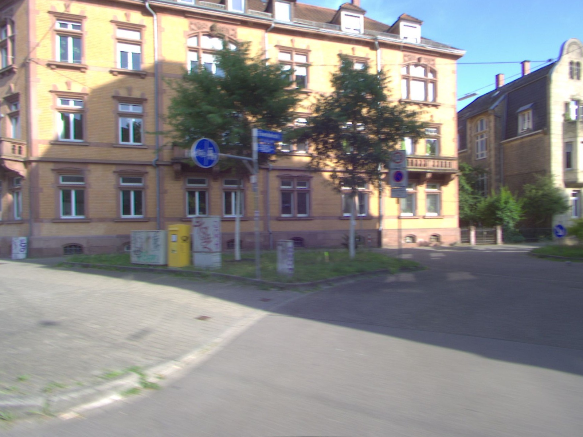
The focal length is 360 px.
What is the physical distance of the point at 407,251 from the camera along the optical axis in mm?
21225

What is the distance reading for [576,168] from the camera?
88.1ft

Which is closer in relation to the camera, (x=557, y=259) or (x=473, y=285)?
(x=473, y=285)

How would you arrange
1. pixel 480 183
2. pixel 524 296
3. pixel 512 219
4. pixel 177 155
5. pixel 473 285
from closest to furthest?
pixel 524 296 → pixel 473 285 → pixel 177 155 → pixel 512 219 → pixel 480 183

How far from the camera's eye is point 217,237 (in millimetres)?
10156

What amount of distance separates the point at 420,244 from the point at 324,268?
15508mm

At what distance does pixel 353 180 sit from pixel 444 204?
586 inches

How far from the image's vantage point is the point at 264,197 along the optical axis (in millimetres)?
20703

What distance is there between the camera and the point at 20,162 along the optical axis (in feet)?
59.2

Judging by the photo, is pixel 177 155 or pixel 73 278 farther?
pixel 177 155

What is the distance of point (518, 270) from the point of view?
38.5 feet

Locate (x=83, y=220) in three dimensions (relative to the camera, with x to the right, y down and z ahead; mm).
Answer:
(-10388, 116, 18388)

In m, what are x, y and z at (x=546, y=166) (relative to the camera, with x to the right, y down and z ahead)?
(20.14, -3.98, 27.43)

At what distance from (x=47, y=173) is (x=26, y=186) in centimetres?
157

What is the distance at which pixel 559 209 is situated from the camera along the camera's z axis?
82.9 ft

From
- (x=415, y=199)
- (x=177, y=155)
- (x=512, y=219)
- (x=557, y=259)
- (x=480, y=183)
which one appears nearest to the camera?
(x=557, y=259)

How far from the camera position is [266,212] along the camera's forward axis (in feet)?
68.3

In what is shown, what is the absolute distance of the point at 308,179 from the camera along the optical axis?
21758mm

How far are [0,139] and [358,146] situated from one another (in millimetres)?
20186

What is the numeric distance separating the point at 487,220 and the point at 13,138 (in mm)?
29458

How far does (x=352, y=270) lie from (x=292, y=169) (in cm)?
1239

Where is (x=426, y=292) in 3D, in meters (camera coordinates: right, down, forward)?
(3.04, 1.61, 7.89)

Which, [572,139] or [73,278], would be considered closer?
[73,278]
